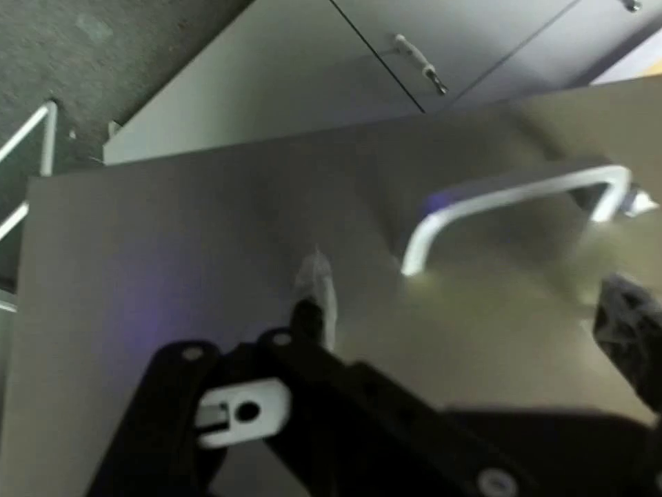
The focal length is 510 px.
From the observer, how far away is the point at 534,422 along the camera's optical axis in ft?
0.296

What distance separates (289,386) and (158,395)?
0.082ft

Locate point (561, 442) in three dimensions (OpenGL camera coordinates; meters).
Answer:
(0.040, -0.034, -0.085)

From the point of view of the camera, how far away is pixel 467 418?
0.301 ft

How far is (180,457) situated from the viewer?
8.2 centimetres

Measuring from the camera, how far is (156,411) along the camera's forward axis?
9.2 centimetres

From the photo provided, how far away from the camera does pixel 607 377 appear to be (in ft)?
0.516

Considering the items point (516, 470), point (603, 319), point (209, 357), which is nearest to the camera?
point (516, 470)

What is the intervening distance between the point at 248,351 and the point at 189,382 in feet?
0.071

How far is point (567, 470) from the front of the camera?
7.9 cm

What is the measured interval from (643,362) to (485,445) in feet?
0.267

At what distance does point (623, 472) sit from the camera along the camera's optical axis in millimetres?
78

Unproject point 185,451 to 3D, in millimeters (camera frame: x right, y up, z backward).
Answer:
(-24, -33, -84)

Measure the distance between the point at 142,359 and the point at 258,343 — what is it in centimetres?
7.1

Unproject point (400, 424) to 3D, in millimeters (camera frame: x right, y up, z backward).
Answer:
(11, -29, -82)

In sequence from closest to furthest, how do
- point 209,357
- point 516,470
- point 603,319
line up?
point 516,470 → point 209,357 → point 603,319

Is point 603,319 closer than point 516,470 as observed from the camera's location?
No

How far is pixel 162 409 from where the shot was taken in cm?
9.3

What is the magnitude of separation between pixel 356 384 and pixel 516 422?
1.18 inches

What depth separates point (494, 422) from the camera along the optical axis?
0.091 meters

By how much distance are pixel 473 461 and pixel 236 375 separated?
5.9 centimetres
